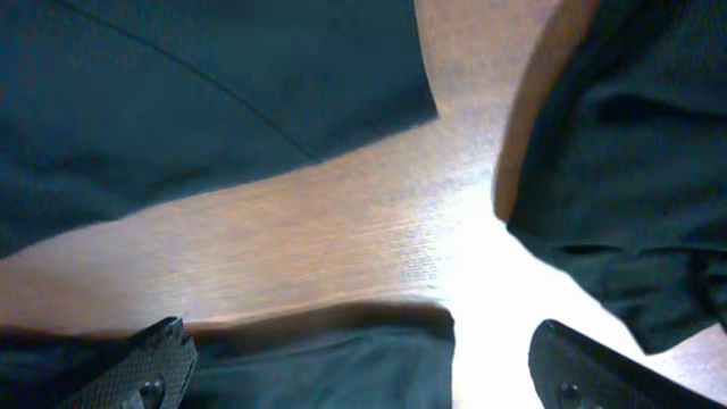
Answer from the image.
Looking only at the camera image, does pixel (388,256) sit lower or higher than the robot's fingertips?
higher
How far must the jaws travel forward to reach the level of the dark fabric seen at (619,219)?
106mm
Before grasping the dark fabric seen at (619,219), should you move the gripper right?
yep
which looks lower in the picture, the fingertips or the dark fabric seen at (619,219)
the fingertips
